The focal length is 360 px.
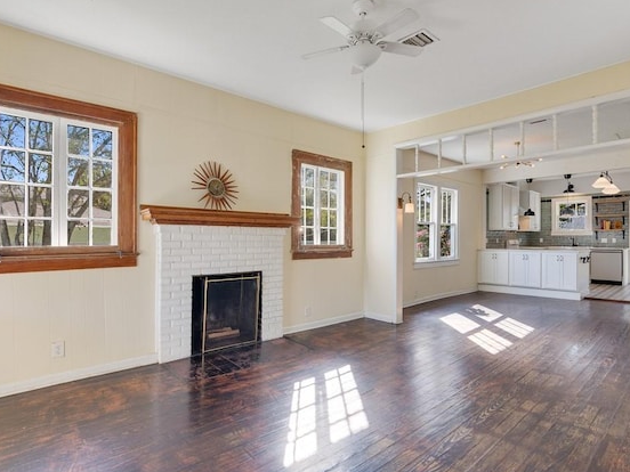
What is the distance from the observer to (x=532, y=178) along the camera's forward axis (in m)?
7.99

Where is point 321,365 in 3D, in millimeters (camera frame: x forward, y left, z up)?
(3733, -62, -1333)

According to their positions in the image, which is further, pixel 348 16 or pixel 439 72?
pixel 439 72

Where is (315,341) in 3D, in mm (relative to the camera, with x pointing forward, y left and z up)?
(4583, -4, -1335)

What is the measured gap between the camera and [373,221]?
584 centimetres

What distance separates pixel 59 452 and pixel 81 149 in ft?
8.25

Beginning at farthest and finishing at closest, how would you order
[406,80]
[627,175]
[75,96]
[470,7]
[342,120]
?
1. [627,175]
2. [342,120]
3. [406,80]
4. [75,96]
5. [470,7]

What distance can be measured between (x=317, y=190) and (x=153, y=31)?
3.00 m

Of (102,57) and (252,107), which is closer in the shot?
(102,57)

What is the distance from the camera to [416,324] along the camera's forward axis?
548 centimetres

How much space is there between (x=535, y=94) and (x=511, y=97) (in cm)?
26

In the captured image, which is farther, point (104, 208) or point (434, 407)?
point (104, 208)

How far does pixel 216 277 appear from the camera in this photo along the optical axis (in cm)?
410

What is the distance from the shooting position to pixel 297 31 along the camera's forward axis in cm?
300

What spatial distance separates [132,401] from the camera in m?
2.84

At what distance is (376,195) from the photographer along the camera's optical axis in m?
5.80

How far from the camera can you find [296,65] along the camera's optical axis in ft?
11.9

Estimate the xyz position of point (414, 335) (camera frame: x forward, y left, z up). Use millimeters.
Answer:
(4864, -1326, -1330)

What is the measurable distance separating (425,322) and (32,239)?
5.04 meters

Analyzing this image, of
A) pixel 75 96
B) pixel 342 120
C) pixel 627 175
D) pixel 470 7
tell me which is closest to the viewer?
pixel 470 7

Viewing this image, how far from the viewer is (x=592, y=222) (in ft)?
33.2

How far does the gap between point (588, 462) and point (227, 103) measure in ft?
14.7

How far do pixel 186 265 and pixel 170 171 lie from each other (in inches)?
40.1
